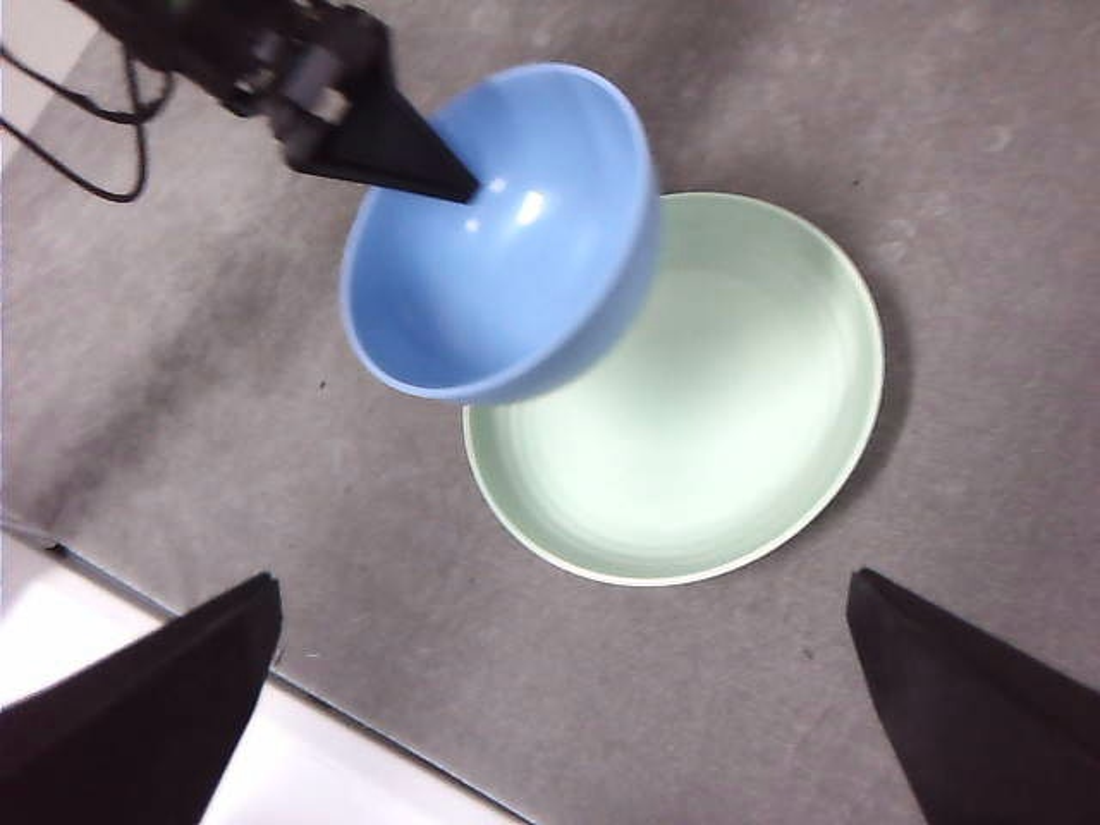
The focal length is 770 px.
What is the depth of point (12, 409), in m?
0.570
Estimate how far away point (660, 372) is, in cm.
38.8
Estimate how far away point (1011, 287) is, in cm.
34.3
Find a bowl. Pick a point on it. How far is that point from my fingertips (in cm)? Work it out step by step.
Where the fingertips would meet: pixel (569, 596), depth ≈ 12.3 cm
Bowl: pixel (501, 260), depth ≈ 34.3 cm
Ahead = object depth − fingertip depth = 34.3 − 12.3 = 22.0 cm
Right of the fingertips ≈ -2.9 cm
Down from the fingertips ≈ -9.6 cm
Straight-line distance = √(ahead² + right² + down²) = √(22.0² + (-2.9)² + (-9.6)²) = 24.2 cm
